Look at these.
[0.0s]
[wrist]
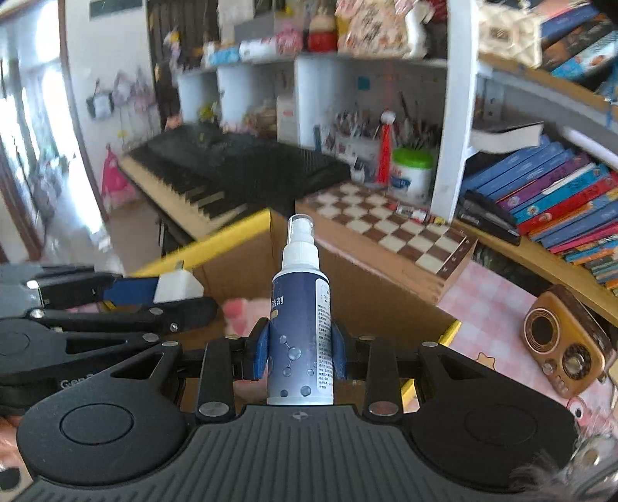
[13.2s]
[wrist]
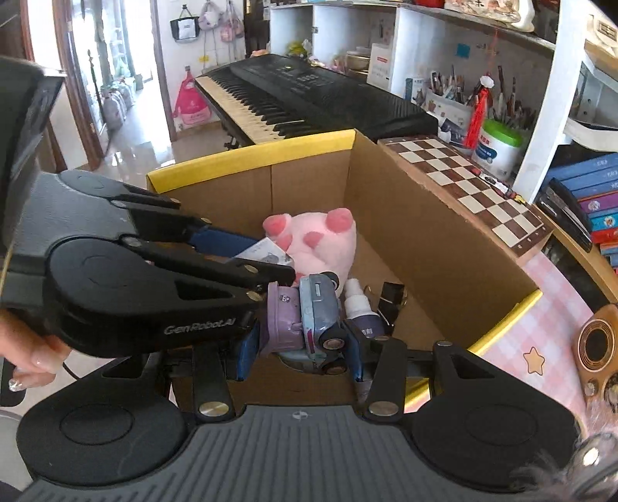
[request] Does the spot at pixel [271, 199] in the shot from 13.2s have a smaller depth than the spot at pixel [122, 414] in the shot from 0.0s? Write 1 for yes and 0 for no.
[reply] 0
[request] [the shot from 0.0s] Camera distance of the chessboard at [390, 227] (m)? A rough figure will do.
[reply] 0.42m
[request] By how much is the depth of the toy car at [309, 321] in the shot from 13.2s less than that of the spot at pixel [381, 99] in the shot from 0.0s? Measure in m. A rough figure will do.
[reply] 0.58m
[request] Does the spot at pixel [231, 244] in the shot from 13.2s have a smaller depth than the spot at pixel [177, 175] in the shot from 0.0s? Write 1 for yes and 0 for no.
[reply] 1
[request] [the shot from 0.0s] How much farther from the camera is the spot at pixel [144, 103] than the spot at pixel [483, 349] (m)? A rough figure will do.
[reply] 1.58m
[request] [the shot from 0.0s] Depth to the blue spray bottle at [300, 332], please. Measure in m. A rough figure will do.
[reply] 0.12m
